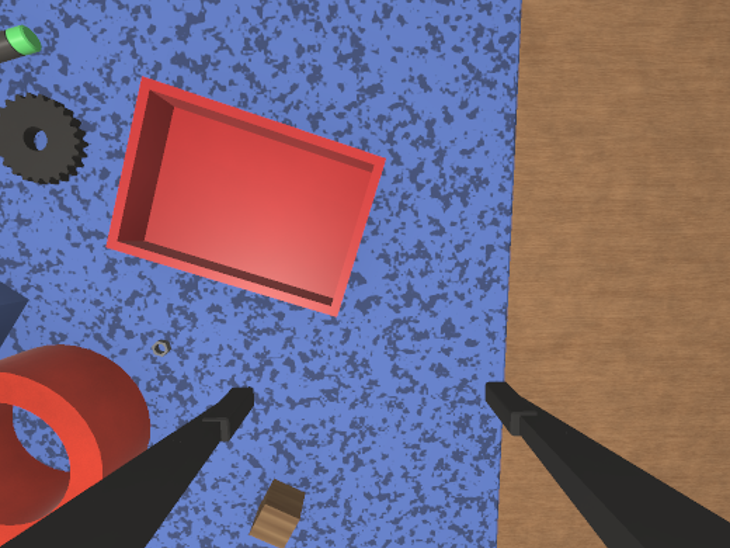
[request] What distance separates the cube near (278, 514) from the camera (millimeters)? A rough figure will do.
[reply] About 231mm
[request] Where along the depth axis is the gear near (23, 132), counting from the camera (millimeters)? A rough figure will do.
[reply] About 221mm
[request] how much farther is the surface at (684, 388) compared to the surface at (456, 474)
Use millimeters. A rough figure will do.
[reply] About 733mm
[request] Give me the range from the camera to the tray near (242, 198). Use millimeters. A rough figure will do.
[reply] About 232mm
